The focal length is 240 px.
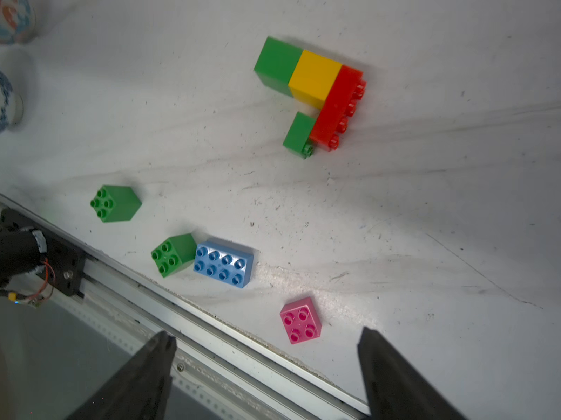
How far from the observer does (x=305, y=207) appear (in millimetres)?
251

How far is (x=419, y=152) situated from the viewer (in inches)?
8.86

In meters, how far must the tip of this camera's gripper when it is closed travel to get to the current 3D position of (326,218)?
0.165

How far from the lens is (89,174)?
325mm

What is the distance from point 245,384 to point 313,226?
18.9 cm

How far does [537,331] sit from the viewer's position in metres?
0.207

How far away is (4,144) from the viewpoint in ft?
1.214

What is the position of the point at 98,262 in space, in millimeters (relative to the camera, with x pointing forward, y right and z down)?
(326, -264, 71)

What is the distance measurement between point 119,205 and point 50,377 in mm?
315

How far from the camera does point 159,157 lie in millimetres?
295

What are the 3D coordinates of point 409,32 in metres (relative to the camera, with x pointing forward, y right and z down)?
(0.225, 0.118, -0.153)

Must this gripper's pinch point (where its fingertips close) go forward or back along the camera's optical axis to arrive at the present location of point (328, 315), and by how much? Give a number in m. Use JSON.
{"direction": "forward", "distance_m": 0.152}

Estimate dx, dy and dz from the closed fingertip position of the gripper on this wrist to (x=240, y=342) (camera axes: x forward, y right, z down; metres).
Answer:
(0.176, -0.043, 0.093)

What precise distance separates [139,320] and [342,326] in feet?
0.863

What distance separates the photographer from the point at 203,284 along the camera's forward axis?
0.926ft

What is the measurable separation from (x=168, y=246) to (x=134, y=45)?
25.7 centimetres

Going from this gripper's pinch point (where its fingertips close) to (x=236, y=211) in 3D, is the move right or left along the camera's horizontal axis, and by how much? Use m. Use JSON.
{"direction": "left", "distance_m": 0.046}

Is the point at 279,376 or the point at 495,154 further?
the point at 279,376

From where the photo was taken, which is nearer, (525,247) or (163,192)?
(525,247)

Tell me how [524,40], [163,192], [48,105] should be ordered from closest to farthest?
[524,40] < [163,192] < [48,105]

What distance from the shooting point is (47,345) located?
35.4 centimetres

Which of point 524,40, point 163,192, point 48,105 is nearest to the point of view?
point 524,40

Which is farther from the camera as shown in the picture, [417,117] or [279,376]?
[279,376]

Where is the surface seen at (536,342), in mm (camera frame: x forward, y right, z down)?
(207, 210, 102)

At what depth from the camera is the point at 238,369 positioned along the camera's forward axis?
274 mm

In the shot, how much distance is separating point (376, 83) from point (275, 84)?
0.097 metres

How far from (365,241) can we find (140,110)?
12.37 inches
